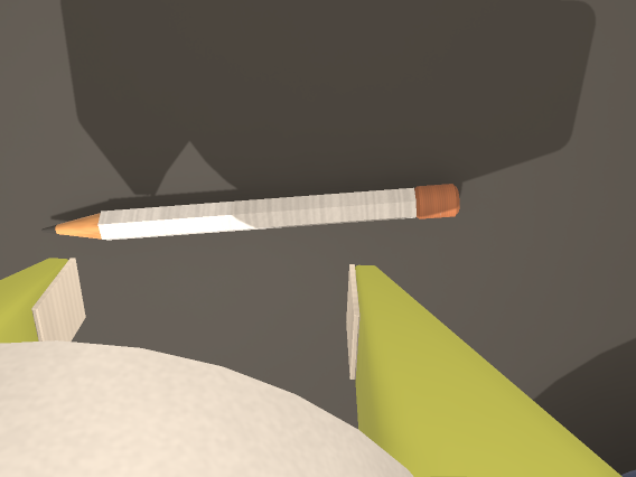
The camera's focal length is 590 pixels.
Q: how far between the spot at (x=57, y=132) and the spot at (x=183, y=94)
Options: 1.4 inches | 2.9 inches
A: 1.4 inches
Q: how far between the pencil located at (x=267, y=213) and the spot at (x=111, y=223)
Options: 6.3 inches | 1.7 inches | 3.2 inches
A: 1.7 inches
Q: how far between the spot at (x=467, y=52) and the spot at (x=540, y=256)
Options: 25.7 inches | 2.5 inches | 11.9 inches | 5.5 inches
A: 2.5 inches
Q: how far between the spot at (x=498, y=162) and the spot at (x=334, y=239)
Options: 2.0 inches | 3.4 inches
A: 2.0 inches
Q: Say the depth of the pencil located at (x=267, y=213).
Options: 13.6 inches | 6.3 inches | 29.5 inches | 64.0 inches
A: 6.3 inches
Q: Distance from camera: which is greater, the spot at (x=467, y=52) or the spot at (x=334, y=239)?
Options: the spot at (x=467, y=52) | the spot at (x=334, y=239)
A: the spot at (x=334, y=239)
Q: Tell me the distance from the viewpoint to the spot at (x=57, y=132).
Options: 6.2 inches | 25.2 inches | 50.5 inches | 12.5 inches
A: 6.2 inches
